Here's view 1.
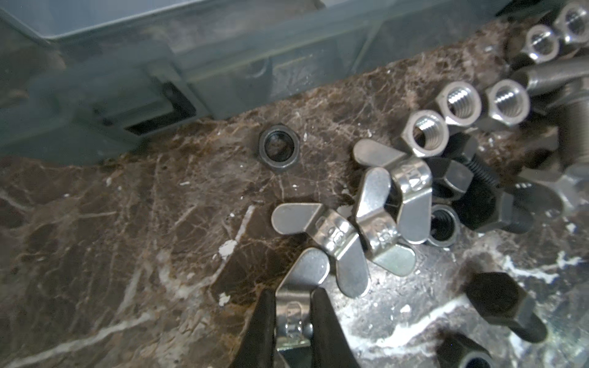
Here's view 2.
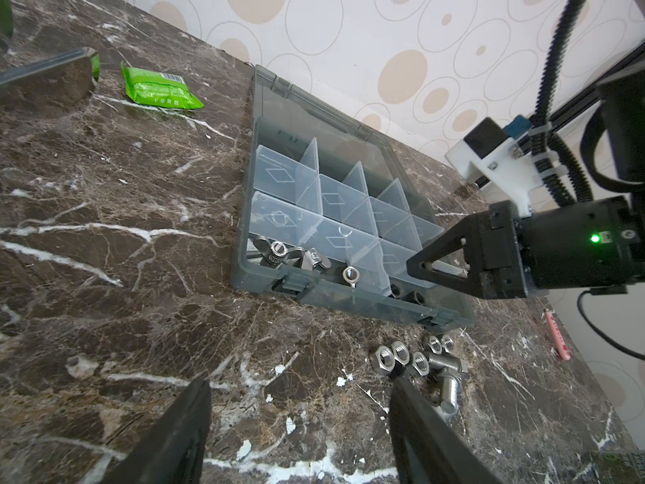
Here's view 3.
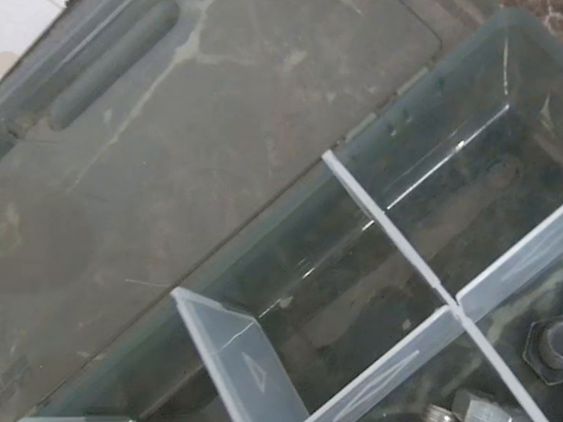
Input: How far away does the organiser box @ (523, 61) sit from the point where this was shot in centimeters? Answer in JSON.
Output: {"answer_cm": 16.6}
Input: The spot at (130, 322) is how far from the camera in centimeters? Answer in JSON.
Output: {"answer_cm": 25.2}
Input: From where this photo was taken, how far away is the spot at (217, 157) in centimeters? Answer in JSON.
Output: {"answer_cm": 26.2}
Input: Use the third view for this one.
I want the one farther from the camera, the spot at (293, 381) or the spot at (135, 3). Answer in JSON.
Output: {"answer": "spot at (135, 3)"}
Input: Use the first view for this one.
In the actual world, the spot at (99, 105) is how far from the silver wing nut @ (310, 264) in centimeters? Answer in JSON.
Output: {"answer_cm": 9.4}
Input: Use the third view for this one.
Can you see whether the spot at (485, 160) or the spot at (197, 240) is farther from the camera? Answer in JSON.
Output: {"answer": "spot at (197, 240)"}
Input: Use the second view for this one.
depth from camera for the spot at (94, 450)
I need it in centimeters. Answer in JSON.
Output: {"answer_cm": 14.6}
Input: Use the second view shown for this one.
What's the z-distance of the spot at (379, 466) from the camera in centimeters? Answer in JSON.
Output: {"answer_cm": 23.9}
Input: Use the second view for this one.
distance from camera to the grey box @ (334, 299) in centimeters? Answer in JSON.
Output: {"answer_cm": 26.9}
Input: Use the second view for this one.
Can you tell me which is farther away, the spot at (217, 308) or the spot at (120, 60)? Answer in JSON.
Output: {"answer": "spot at (120, 60)"}
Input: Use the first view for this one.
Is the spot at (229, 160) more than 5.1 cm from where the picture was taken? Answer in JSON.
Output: {"answer": true}
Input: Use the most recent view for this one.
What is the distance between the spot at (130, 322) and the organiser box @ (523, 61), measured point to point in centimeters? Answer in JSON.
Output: {"answer_cm": 20.7}
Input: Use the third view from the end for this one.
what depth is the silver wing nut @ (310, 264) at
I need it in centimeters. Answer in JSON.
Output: {"answer_cm": 9.3}
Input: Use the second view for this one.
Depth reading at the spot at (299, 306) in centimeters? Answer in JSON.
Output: {"answer_cm": 27.5}
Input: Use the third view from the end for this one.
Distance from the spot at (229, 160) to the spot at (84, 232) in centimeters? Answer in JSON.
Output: {"answer_cm": 7.8}
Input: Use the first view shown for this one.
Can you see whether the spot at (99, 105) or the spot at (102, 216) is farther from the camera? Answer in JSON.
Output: {"answer": "spot at (102, 216)"}
